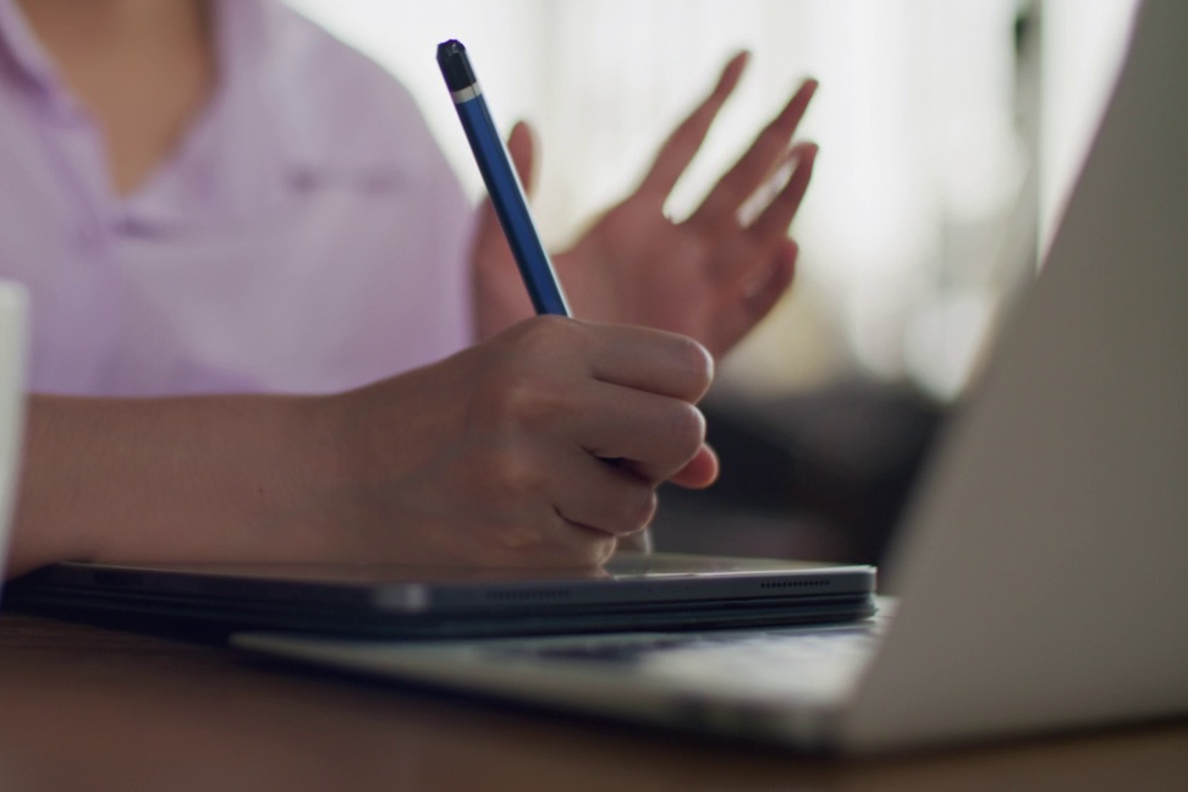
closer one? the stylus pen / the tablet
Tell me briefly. The tablet is nearer the lens.
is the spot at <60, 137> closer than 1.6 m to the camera Yes
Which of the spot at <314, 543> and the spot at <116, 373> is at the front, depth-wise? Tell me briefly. the spot at <314, 543>
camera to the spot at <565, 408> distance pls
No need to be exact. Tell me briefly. Maybe 0.62 m.
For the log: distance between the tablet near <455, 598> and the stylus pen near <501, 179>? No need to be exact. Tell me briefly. Somewhere around 0.23 m.
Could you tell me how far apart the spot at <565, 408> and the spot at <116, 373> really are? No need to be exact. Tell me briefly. 0.36 m
